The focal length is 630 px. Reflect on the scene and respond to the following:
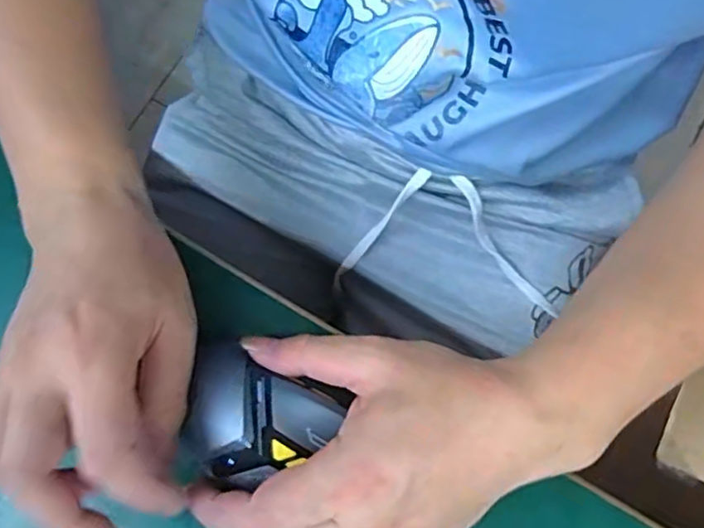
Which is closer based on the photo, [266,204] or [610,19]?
[610,19]

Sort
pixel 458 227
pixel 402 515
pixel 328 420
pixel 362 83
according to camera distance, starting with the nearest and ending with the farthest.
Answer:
1. pixel 402 515
2. pixel 328 420
3. pixel 362 83
4. pixel 458 227

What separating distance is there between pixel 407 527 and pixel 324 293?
0.262 metres

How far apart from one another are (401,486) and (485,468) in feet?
0.123

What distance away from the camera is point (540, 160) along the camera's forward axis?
0.406 metres

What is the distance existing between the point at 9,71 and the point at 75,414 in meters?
0.181

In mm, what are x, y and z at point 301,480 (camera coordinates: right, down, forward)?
(-21, 87, 251)

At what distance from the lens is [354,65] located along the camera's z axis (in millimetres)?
358

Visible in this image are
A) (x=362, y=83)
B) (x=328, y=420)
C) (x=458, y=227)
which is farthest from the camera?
(x=458, y=227)

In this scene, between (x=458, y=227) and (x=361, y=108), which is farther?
(x=458, y=227)

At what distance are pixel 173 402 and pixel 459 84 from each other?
0.239 meters

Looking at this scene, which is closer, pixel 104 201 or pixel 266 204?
pixel 104 201

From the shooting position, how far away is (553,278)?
477 millimetres

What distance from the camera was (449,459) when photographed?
0.839 ft

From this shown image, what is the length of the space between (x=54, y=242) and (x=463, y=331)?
0.307 m

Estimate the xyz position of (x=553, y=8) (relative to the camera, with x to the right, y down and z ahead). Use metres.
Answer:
(0.090, -0.115, 0.285)

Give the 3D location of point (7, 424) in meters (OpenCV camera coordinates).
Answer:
(-0.136, 0.064, 0.241)

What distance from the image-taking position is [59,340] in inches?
9.67

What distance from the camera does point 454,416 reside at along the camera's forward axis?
0.259 meters

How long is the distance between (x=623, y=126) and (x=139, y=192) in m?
0.303

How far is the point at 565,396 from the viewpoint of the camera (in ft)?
0.875

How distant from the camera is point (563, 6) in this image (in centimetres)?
28.1

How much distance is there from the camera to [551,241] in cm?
47.5
